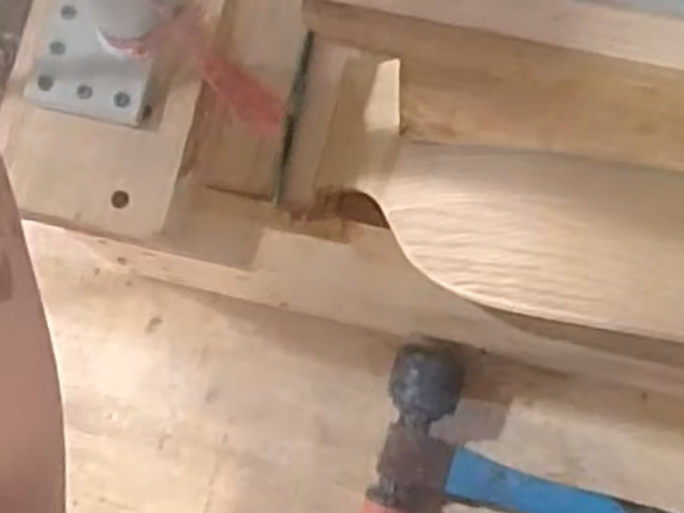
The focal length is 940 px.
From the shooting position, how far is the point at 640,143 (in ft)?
1.44

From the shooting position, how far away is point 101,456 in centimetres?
63.3

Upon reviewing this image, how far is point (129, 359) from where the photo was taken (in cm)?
64.3

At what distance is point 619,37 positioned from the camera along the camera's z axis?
359 mm

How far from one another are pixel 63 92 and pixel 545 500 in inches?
15.32

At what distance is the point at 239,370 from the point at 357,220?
0.15m

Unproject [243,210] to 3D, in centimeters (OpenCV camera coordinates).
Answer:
(-6.3, -2.9, 60.5)

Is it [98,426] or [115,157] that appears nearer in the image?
[115,157]

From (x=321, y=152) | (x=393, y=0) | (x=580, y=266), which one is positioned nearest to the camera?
(x=393, y=0)

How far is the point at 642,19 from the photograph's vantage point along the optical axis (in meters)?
0.35

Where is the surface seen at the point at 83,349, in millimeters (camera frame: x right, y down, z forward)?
(-173, 63, 635)

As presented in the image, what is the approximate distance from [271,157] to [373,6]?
23.6 centimetres

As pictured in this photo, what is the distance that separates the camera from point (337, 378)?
0.66 metres

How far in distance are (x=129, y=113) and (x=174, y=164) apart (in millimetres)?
36

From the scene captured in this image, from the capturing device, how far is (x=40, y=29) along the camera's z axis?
0.50 metres

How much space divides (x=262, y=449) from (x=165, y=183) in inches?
9.14

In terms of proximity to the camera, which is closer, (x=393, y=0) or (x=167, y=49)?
(x=393, y=0)

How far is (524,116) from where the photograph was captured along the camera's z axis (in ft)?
1.46

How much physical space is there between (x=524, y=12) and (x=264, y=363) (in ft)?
1.18

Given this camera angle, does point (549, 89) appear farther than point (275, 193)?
No

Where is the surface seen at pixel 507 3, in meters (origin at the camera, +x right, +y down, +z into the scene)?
(0.063, -0.096, 0.358)

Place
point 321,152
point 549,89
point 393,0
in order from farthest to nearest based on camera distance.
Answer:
point 321,152, point 549,89, point 393,0

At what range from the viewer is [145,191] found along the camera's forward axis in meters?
0.50
